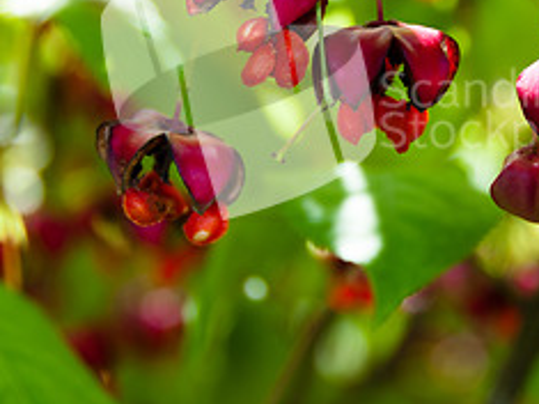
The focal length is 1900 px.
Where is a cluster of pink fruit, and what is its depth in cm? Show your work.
Position in the image: (287, 67)
Edge pixels: (113, 177), (439, 30)
Size in the image = √((439 - 113)² + (177 - 30)²) = 358 px
True size ≈ 3.9 cm
Depth = focal length × true size / size in the image = 1900 × 3.9 / 358 = 20.7 cm
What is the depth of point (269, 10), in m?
0.20
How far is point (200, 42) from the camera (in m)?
0.27
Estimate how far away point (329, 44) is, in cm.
20.6
